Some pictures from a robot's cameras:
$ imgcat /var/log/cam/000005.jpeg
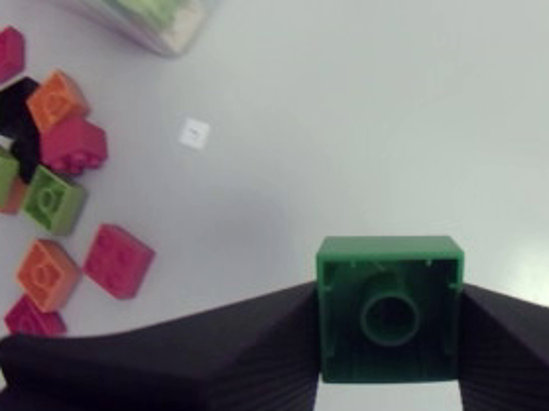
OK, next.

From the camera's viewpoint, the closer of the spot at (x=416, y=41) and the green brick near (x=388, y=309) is the green brick near (x=388, y=309).
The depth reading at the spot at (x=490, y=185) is 9.3in.
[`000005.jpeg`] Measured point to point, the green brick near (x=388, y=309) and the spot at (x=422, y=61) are 7.9in apart.
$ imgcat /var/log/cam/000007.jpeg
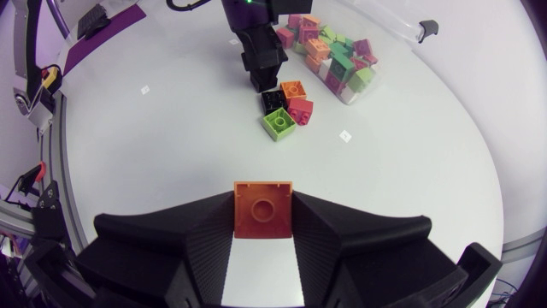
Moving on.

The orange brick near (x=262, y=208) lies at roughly 3.8in from the camera.
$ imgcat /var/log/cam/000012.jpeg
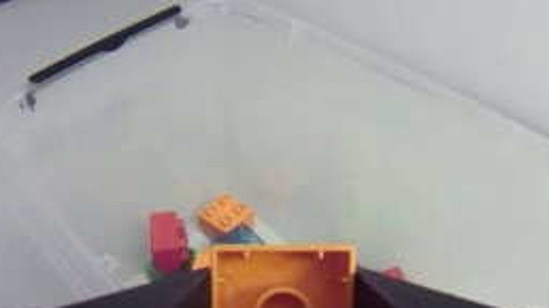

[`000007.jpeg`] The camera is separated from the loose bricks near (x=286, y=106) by 10.4in.
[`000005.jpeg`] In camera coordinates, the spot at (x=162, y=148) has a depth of 11.0in.
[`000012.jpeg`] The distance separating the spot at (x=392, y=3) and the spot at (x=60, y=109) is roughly 15.4in.
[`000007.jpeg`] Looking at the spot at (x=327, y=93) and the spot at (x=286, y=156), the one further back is the spot at (x=327, y=93).
